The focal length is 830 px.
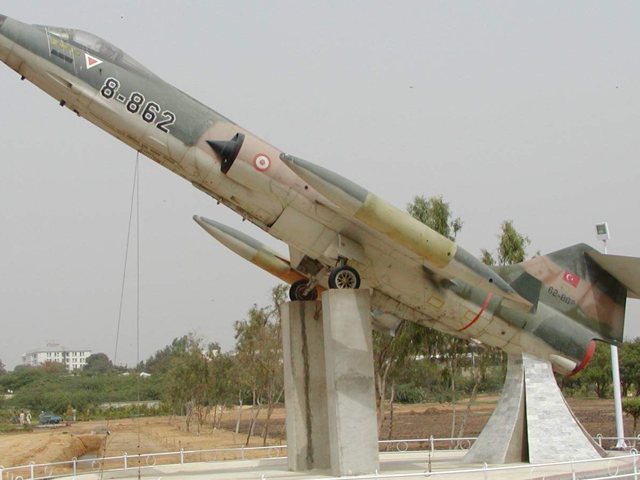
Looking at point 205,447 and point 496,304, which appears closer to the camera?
point 496,304

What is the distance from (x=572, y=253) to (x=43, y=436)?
28.9 m

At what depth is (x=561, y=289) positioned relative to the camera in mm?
17795

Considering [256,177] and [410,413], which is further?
[410,413]

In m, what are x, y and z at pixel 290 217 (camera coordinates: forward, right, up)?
(15.76, -0.57, 0.42)

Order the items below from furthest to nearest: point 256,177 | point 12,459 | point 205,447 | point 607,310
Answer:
point 205,447
point 12,459
point 607,310
point 256,177

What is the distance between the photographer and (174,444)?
1678 inches

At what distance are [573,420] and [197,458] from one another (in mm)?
17450

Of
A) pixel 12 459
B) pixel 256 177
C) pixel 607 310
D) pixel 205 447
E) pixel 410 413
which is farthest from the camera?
pixel 410 413

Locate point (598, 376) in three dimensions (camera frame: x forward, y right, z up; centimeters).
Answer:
(6559, 2163, -1057)

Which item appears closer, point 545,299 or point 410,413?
point 545,299

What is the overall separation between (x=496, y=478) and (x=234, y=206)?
680 cm

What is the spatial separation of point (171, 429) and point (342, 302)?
154 feet

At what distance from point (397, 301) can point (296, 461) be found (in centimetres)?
388

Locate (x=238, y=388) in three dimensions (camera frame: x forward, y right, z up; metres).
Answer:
(48.11, -4.74, -8.61)

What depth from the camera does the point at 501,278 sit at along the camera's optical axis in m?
16.9

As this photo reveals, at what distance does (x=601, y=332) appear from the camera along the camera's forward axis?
59.7 feet

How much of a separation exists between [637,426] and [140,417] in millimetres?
44559

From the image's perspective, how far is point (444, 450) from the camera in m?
23.0

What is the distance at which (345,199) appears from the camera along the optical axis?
563 inches

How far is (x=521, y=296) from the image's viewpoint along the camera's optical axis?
17.2 m

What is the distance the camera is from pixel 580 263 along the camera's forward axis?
18.0 metres

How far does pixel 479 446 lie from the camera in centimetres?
1784
